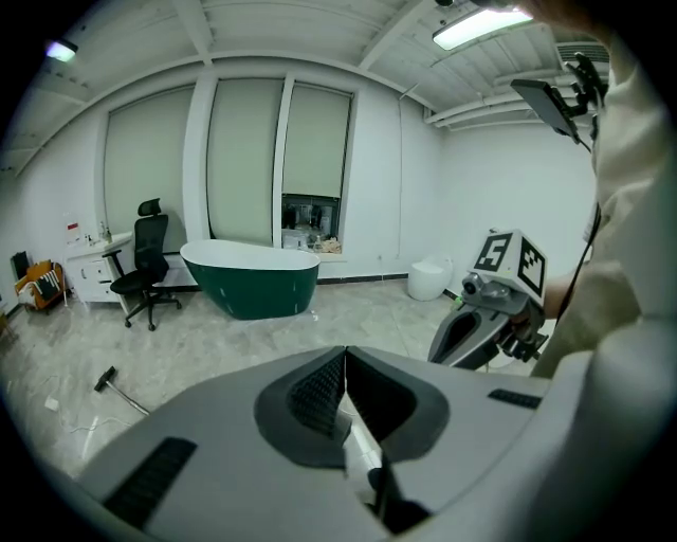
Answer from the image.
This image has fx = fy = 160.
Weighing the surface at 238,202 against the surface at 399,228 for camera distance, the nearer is the surface at 238,202.
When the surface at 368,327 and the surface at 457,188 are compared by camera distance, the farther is the surface at 457,188.
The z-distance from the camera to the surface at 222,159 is 1.32 metres.
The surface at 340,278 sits 2.20 metres from the camera.
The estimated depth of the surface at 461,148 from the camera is 1.62 metres.
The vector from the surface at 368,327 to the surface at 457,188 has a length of 2.21 metres.
